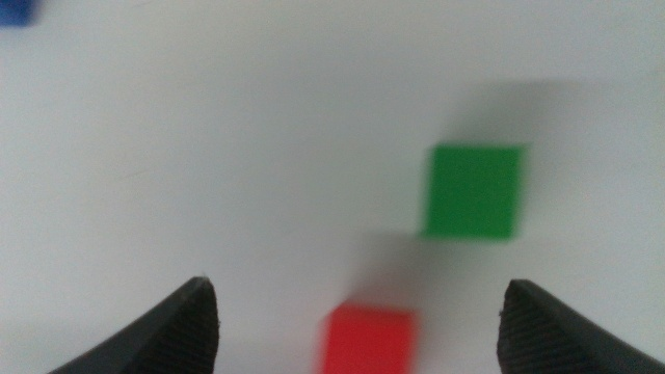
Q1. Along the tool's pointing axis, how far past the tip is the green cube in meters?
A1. 0.162 metres

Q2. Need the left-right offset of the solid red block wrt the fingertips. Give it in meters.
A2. 0.016 metres right

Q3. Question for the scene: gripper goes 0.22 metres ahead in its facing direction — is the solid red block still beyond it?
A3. no

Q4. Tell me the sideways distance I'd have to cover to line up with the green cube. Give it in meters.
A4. 0.077 metres right

